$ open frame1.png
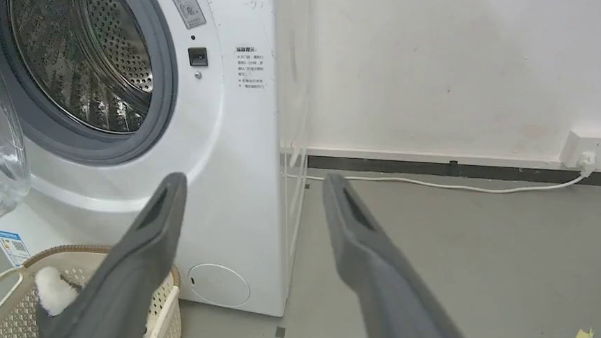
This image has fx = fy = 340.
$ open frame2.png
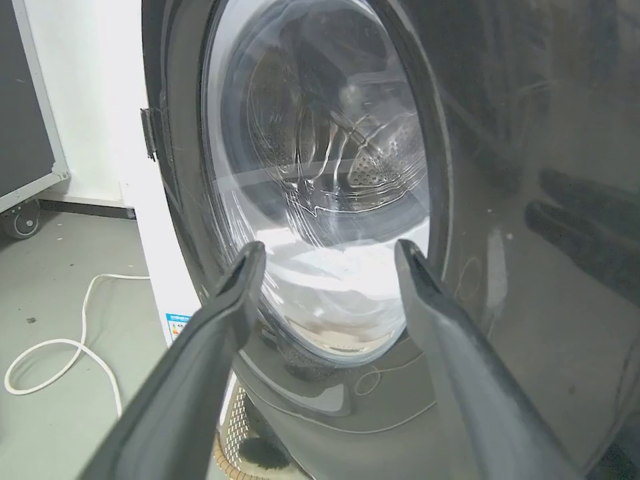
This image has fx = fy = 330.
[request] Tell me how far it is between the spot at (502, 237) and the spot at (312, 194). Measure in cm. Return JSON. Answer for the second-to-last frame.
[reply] {"result_cm": 44.2}
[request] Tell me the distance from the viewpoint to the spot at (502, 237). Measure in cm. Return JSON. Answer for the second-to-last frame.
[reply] {"result_cm": 83.8}
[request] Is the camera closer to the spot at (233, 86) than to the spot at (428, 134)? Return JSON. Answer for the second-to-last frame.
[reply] {"result": true}
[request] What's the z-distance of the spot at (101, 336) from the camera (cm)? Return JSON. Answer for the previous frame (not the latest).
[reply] {"result_cm": 5.7}
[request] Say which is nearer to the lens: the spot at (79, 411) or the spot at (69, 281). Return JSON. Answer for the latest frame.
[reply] {"result": "spot at (79, 411)"}
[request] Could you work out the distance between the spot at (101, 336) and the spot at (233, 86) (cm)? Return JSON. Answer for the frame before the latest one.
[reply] {"result_cm": 35.0}
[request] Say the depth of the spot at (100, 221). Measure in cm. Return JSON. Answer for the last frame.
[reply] {"result_cm": 117.0}
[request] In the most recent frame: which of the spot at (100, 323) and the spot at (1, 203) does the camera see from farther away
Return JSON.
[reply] {"result": "spot at (1, 203)"}
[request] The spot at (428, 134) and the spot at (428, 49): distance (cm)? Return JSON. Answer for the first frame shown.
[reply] {"result_cm": 22.6}
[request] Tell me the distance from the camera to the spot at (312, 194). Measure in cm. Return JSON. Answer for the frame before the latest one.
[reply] {"result_cm": 96.1}
